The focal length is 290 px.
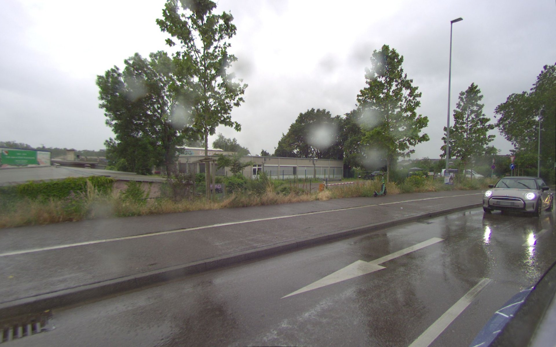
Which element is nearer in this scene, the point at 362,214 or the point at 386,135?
the point at 362,214

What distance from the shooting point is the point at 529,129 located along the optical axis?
4320 cm

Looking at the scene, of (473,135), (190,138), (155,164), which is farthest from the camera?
(190,138)

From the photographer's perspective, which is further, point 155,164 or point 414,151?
point 155,164

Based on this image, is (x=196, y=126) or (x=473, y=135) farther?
(x=473, y=135)

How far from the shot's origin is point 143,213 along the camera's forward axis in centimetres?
779

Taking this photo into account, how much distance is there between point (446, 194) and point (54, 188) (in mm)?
21996

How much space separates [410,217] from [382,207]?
1.61m

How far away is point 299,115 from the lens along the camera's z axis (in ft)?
248

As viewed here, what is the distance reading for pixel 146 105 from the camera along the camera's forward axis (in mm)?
30460

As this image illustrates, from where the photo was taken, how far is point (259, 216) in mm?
7967

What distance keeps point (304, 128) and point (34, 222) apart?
2641 inches

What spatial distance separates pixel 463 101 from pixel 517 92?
97.9 ft

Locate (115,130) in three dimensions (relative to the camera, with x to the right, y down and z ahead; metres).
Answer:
(-16.93, -4.04, 30.63)

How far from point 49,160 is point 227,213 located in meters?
50.5

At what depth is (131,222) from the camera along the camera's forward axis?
6769 mm

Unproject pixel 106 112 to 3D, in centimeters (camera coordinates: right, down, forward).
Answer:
(-1748, -579, 2990)

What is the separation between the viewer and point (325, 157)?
71.3m

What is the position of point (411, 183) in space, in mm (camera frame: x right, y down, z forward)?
(8673, 789, 18161)

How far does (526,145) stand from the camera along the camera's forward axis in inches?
1441

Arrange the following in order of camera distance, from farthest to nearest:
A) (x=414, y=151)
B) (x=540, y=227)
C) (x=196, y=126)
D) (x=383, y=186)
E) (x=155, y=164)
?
(x=155, y=164)
(x=414, y=151)
(x=383, y=186)
(x=196, y=126)
(x=540, y=227)

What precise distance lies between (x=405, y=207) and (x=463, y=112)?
19.7 m

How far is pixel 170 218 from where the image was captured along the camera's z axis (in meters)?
7.24
